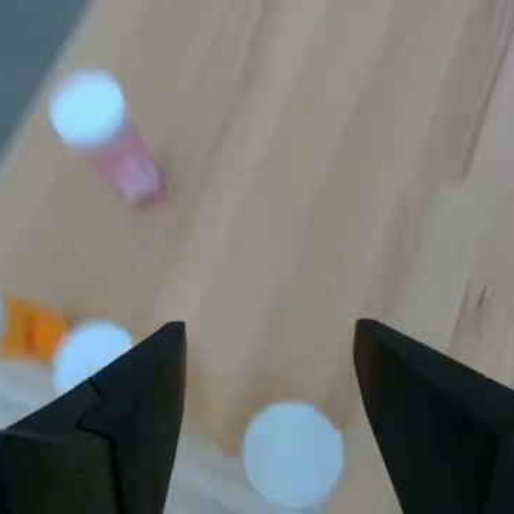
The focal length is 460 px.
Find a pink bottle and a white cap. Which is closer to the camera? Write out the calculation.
Pink bottle: pixel (90, 122), depth ~ 15.5 cm
White cap: pixel (294, 441), depth ~ 12.3 cm
Comparison: 12.3 < 15.5
Closer: white cap
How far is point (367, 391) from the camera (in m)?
0.098
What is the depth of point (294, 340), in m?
0.187
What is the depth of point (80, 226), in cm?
21.1
